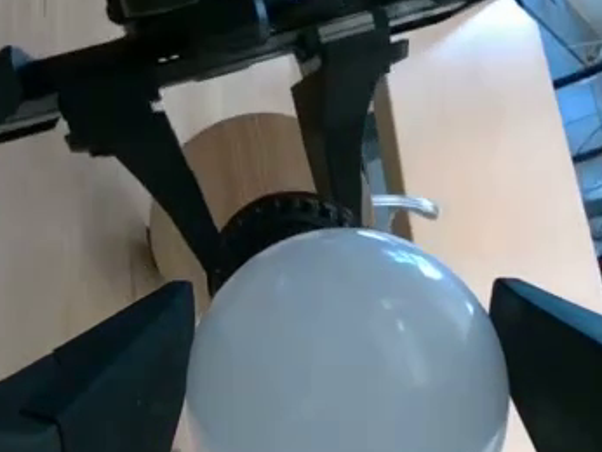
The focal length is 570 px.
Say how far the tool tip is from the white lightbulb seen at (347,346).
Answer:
about 2.1 cm
